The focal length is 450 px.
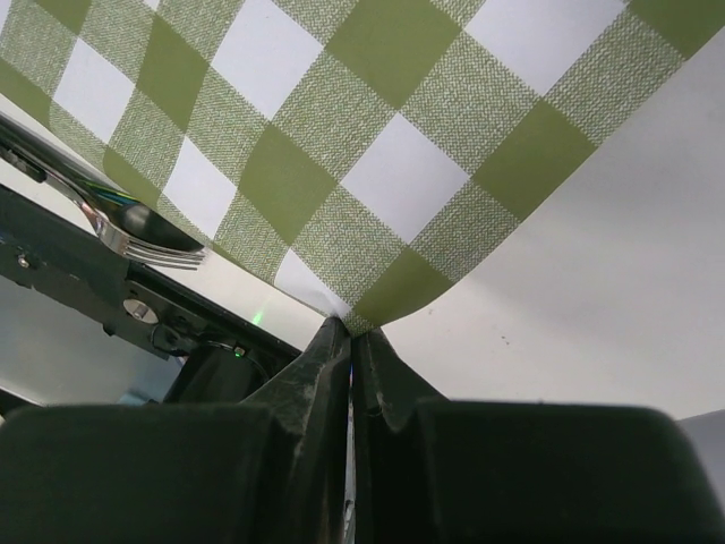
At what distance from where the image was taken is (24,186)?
286 mm

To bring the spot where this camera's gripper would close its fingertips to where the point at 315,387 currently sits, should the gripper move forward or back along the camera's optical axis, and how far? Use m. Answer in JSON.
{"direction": "back", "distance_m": 0.066}

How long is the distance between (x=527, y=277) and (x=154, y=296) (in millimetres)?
283

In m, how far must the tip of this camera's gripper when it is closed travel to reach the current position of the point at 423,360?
0.162

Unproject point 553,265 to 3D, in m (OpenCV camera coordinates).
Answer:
(0.091, -0.001, 0.209)

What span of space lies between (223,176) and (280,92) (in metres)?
0.036

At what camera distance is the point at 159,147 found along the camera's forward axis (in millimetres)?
164

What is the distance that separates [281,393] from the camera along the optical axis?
0.079 metres

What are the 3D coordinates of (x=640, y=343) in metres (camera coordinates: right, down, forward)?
(0.146, 0.039, 0.229)

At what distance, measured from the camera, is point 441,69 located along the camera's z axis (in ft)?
0.419

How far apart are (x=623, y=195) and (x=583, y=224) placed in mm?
20

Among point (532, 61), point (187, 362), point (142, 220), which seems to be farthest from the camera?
point (187, 362)

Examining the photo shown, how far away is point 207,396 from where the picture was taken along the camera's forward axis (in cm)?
30.8

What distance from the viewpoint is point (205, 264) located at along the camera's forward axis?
294 millimetres

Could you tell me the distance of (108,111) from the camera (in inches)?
6.48

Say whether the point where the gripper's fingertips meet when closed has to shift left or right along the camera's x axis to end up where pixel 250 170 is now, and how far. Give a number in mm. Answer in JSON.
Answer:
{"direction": "left", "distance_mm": 35}

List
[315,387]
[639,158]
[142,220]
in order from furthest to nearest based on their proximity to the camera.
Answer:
[142,220], [639,158], [315,387]

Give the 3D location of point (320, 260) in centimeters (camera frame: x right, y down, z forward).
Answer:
(-1.3, -0.3, 14.8)

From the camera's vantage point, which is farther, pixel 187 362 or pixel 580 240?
pixel 187 362

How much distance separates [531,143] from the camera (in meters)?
0.127

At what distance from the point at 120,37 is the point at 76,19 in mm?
18

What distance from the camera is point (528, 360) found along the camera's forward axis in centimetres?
26.7

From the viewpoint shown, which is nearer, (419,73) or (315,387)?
(315,387)

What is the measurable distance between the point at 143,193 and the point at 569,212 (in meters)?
0.172

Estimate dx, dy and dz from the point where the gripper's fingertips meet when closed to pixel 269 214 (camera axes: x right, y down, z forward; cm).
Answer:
(-2.9, -3.7, 0.5)

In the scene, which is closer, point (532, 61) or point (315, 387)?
point (315, 387)

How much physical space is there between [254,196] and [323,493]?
0.114 m
